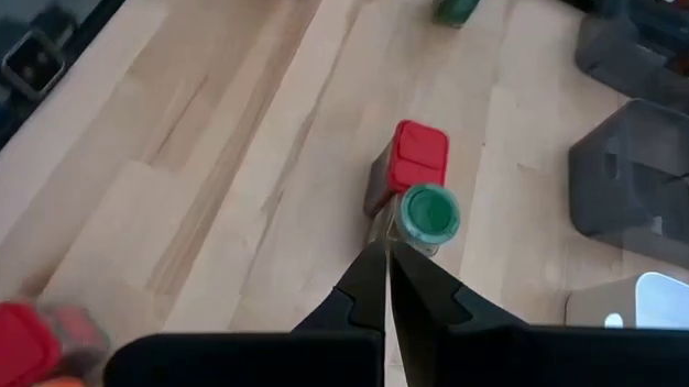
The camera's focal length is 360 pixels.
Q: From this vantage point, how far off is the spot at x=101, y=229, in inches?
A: 11.6 in
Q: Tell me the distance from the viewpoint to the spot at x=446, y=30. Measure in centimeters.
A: 46.4 cm
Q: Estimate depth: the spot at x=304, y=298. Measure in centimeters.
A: 30.9 cm
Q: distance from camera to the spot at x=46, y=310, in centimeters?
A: 21.4 cm
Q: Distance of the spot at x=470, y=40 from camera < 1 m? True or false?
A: true
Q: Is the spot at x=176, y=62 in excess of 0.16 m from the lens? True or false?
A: true
